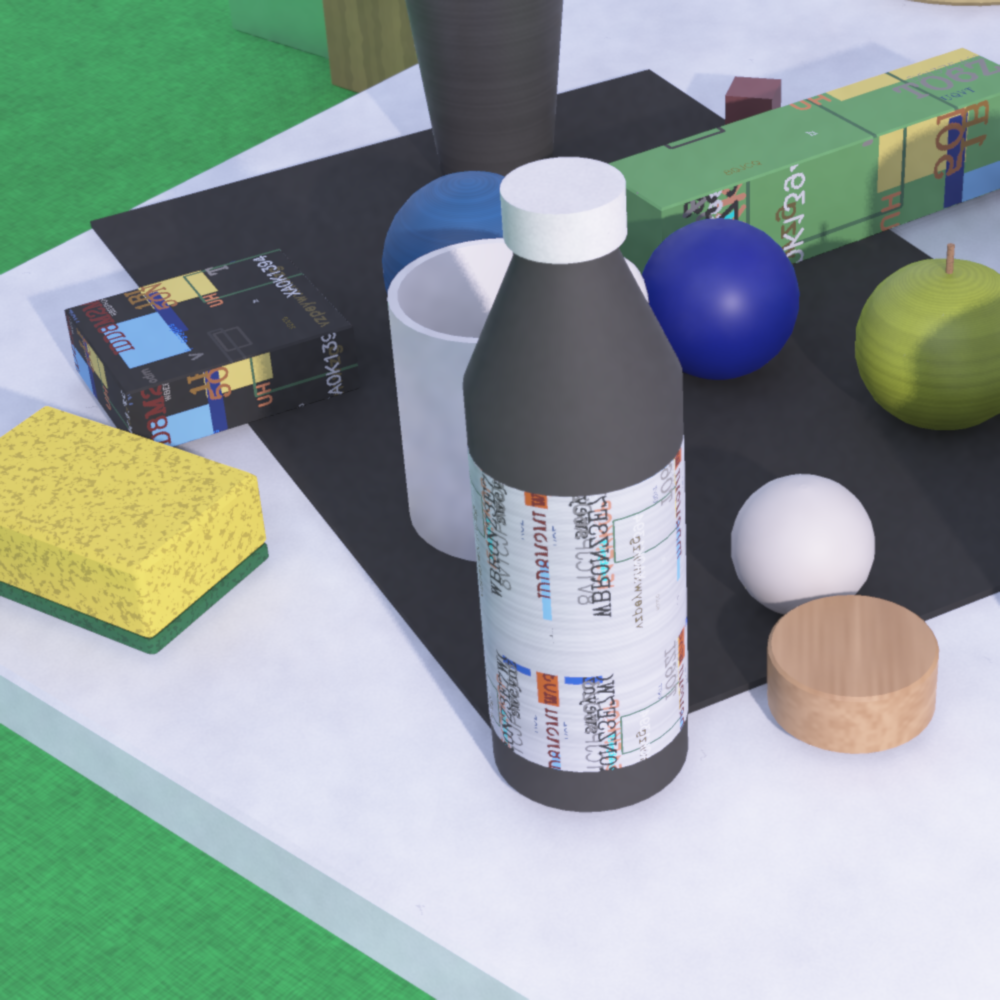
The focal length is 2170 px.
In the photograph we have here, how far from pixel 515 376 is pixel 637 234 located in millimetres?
299

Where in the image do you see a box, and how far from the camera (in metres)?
[829, 161], 0.825 metres

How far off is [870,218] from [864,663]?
29.2 cm

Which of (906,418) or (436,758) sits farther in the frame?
(906,418)

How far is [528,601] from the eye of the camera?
559 millimetres

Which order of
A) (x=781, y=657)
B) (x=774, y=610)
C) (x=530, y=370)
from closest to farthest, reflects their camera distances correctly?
(x=530, y=370), (x=781, y=657), (x=774, y=610)

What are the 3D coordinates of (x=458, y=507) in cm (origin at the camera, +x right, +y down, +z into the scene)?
(-1.3, 0.2, 68.5)

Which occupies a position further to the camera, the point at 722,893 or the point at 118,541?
the point at 118,541

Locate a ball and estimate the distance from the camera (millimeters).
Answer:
[801, 542], 633 millimeters

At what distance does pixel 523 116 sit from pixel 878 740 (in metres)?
0.370

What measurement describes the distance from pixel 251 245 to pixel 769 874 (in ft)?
1.332

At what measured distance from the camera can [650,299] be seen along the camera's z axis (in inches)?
29.64

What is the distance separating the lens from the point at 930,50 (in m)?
1.006

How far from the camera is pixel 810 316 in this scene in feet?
2.652

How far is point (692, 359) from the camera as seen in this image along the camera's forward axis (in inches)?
29.59

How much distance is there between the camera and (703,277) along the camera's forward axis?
0.739 metres

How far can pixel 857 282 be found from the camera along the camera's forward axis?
0.827 m

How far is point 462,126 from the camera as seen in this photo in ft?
2.907

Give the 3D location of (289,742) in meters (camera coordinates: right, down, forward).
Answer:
(-0.061, 0.071, 0.632)
